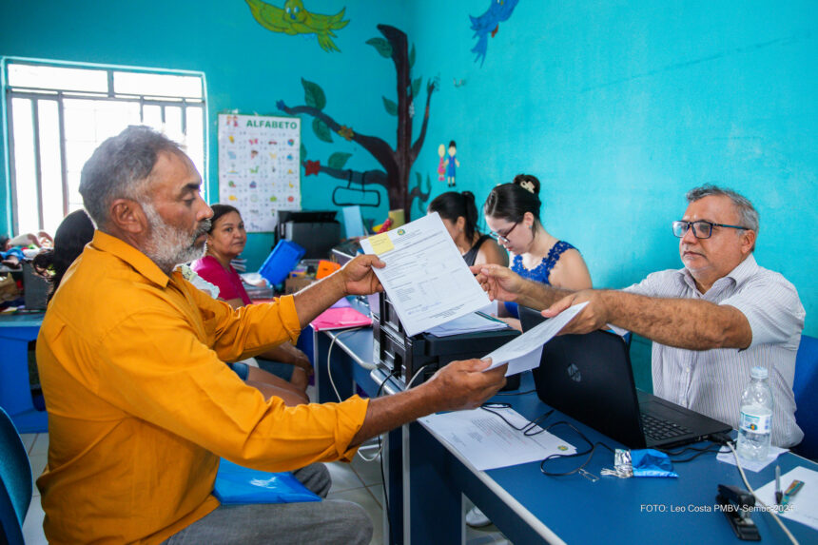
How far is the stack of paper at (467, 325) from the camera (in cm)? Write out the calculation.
Edge pixels: (426, 331), (503, 321)
Physical size ≈ 24.7 cm
Size in the image = √((503 − 426)² + (331 − 321)²) = 78 px
Focal length ≈ 530 px
Distance = focal length × physical size ÷ size in the image = 530 × 24.7 ÷ 78 = 167.8 cm
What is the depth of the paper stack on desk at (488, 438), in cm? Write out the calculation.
Edge pixels: (420, 420), (575, 452)
Physical size ≈ 38.8 cm
Size in the image = √((575 − 420)² + (452 − 420)²) = 158 px
Distance = focal length × physical size ÷ size in the image = 530 × 38.8 ÷ 158 = 130.2 cm
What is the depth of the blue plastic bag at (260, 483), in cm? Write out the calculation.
Edge pixels: (215, 478), (321, 499)
Physical size ≈ 27.6 cm
Size in the image = √((321 − 215)² + (499 − 478)²) = 108 px
Distance = focal length × physical size ÷ size in the image = 530 × 27.6 ÷ 108 = 135.4 cm
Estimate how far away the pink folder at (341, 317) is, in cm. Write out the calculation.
Edge pixels: (310, 324), (370, 318)
Physical size ≈ 30.6 cm
Size in the image = √((370 − 310)² + (324 − 318)²) = 60 px
Distance = focal length × physical size ÷ size in the image = 530 × 30.6 ÷ 60 = 270.3 cm
